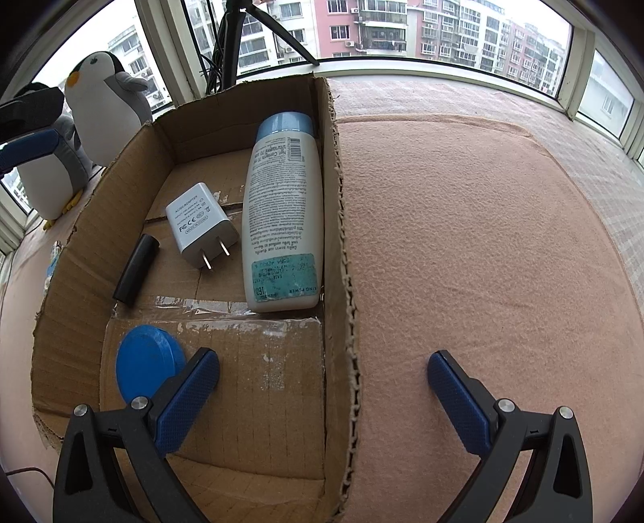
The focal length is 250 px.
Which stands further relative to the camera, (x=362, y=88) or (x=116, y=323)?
(x=362, y=88)

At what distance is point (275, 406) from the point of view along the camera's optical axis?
3.55 inches

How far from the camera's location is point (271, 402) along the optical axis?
0.091 metres

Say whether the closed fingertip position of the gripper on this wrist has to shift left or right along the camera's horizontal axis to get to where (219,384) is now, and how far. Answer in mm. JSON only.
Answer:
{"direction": "left", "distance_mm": 44}

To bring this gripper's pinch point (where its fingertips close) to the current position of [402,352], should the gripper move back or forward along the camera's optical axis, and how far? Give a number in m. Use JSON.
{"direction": "back", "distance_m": 0.031}

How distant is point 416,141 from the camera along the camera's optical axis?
0.167 meters

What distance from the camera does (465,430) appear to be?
0.202 feet

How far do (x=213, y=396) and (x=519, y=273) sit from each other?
6.57 inches

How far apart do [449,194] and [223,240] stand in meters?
0.137

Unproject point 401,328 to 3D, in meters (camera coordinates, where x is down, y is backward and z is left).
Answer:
(0.021, -0.103, -0.036)

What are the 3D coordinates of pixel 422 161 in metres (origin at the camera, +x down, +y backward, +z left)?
(-0.084, -0.154, -0.073)

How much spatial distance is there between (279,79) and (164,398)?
18.6 centimetres

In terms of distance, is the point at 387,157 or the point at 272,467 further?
the point at 387,157

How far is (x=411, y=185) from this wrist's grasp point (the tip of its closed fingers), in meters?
0.112

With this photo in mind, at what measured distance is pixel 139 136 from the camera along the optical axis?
0.130 m

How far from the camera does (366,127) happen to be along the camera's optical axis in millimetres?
182

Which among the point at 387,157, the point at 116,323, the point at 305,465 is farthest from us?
the point at 387,157

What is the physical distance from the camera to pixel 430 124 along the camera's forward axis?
17.9 centimetres

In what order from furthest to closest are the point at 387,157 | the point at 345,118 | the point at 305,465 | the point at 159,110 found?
the point at 159,110
the point at 345,118
the point at 387,157
the point at 305,465

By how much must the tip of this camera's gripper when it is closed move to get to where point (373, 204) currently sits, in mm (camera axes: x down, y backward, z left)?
(-80, -8, -30)

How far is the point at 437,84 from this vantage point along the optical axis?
0.233m

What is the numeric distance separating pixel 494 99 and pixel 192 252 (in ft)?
1.316

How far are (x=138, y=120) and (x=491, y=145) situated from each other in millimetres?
385

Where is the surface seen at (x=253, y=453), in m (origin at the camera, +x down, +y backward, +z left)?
(0.071, -0.082, 0.027)

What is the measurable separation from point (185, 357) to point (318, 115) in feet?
0.567

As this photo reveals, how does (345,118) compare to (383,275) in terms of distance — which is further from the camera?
(345,118)

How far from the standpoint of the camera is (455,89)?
8.90 inches
